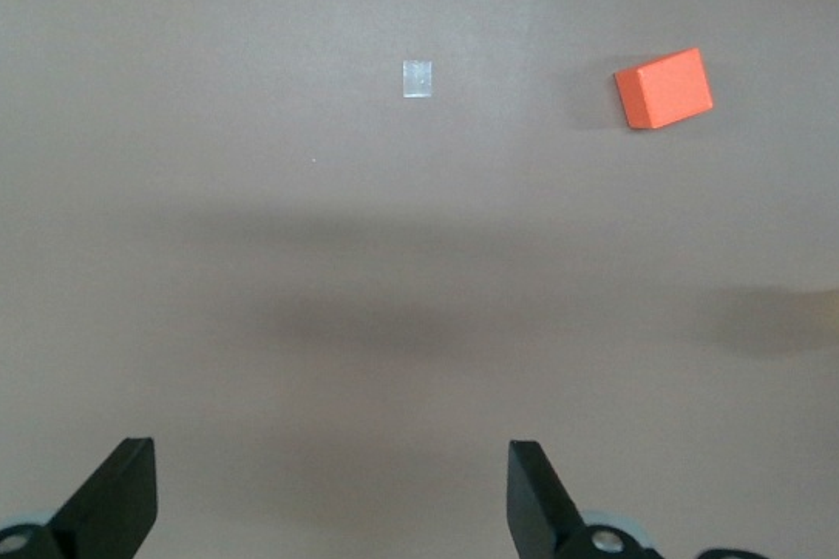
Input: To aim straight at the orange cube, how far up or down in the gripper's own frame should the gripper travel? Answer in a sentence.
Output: On the wrist cam picture, the orange cube is away from where the fingers aim, vertically, by 143 millimeters up.
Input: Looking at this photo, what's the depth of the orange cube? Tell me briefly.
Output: The orange cube is at a depth of 462 millimeters.
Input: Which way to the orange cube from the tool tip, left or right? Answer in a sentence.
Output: With respect to the fingers, the orange cube is located on the right.
